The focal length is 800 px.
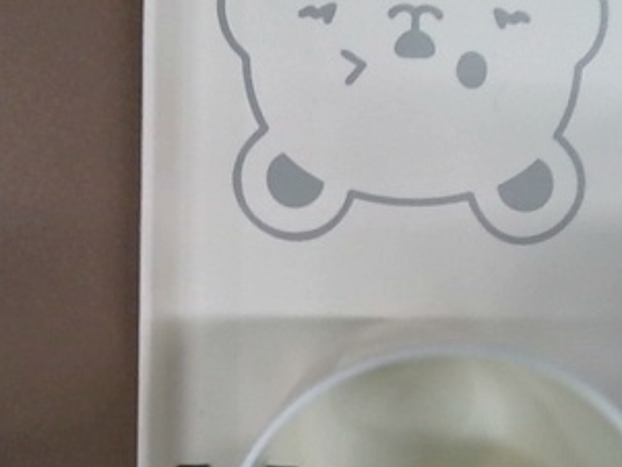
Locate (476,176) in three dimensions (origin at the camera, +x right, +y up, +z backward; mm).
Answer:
(44, 15, -215)

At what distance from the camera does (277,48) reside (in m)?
0.211

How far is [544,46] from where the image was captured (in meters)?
0.215

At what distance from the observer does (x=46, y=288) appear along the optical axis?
212mm

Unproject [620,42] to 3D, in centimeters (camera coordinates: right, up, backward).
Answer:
(8.3, 5.1, -21.7)

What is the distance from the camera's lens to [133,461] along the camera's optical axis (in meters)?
0.214

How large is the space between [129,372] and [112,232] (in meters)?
0.038

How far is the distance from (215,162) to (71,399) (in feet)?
0.245

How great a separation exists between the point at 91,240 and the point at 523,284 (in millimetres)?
116

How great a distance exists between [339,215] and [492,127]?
4.7cm

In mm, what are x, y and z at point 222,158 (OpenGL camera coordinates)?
(-23, 20, -211)

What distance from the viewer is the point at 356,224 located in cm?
21.4

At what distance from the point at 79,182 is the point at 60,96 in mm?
24

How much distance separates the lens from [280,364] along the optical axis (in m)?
0.213

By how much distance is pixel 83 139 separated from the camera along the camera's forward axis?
0.211 meters

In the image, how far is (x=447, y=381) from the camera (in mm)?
206

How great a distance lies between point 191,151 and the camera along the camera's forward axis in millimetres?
210

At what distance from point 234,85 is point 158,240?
1.78 inches
